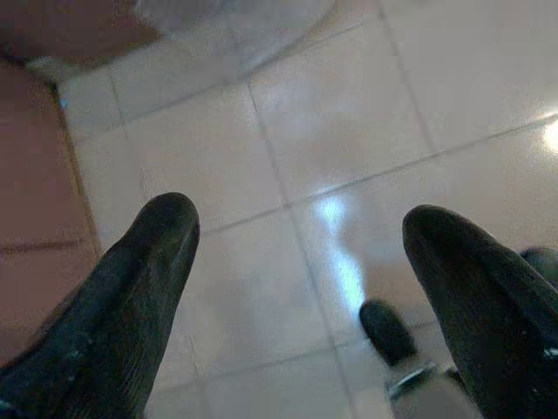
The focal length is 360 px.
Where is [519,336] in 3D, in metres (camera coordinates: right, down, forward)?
(0.041, 0.022, 0.060)

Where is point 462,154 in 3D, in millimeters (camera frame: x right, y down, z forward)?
(334, -101, 644)

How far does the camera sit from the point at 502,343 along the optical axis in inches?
2.53

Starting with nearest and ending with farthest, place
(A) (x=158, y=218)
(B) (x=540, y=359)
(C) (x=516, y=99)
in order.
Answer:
(B) (x=540, y=359) < (A) (x=158, y=218) < (C) (x=516, y=99)

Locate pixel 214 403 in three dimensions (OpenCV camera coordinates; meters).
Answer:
(-0.139, 0.399, 0.717)

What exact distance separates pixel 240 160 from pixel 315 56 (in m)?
0.259

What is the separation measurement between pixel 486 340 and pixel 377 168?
24.72 inches

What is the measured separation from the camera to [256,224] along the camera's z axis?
71.3cm

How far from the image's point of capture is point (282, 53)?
28.20 inches

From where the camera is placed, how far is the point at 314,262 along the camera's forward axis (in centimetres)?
68.7

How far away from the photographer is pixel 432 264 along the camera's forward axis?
0.089m

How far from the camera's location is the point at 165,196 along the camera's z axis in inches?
3.90

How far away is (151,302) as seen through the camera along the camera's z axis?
7.2 cm

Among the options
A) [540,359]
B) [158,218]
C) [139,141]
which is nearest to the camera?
[540,359]

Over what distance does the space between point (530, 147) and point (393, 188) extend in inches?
9.76

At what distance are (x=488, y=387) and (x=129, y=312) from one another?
7.1 cm

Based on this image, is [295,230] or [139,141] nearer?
[295,230]

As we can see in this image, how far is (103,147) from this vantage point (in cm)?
80.0

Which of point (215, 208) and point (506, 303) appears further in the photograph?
point (215, 208)

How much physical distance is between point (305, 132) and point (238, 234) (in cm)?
24.8

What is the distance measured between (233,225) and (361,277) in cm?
27.5

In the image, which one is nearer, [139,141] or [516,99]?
[516,99]

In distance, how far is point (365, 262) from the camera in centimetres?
66.6
